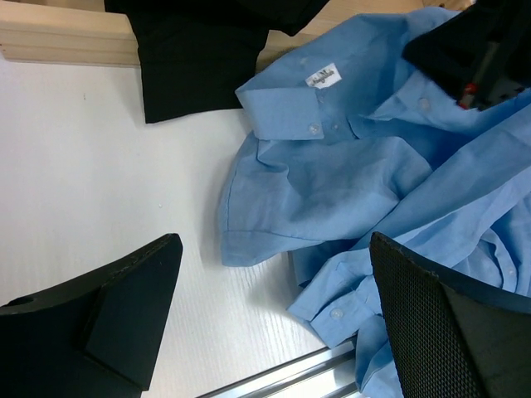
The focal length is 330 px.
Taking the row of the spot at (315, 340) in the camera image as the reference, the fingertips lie above it.
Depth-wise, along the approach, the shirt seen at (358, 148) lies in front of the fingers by 17.6 centimeters.
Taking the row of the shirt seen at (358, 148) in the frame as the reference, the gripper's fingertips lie below it.
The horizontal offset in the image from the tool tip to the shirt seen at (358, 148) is 9.0 centimeters to the right.
